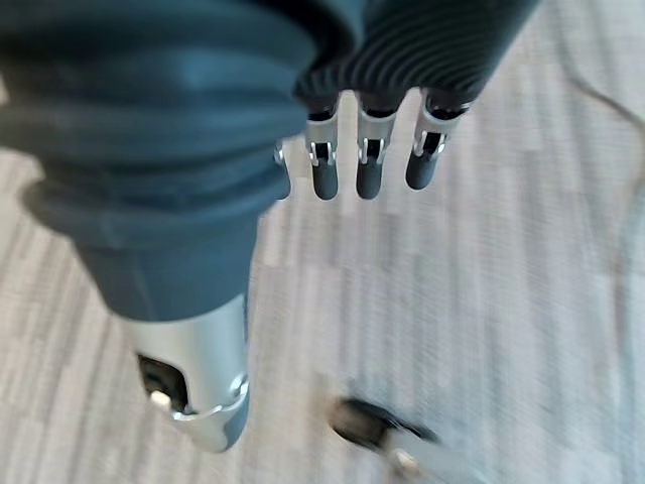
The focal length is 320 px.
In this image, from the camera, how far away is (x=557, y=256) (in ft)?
1.84

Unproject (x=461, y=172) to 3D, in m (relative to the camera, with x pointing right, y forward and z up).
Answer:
(0.310, 0.646, 0.170)

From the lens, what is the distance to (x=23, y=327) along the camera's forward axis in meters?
0.91

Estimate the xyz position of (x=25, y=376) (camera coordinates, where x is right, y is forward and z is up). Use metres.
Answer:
(-0.765, 0.860, -0.325)

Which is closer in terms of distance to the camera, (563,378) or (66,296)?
(563,378)

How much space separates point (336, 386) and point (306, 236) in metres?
0.31

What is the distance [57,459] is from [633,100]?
1.47m

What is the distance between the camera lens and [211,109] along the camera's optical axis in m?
0.05

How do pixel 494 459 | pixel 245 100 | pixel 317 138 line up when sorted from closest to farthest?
pixel 245 100
pixel 317 138
pixel 494 459

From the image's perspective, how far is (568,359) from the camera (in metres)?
0.52

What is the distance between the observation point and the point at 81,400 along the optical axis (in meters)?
0.78

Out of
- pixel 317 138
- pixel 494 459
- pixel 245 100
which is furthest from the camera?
pixel 494 459

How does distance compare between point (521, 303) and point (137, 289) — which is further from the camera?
point (521, 303)

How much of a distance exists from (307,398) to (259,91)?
2.108 feet

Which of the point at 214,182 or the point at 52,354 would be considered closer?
the point at 214,182

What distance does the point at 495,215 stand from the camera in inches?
23.85

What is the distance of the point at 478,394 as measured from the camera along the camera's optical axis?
545mm

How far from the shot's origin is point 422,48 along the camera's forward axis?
0.214ft

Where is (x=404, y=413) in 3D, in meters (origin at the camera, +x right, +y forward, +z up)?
(0.172, 0.566, -0.278)

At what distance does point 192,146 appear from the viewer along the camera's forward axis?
4.7 centimetres

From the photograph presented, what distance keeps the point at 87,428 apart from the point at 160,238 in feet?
3.15

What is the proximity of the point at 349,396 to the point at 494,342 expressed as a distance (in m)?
0.28

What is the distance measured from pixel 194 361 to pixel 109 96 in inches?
1.82
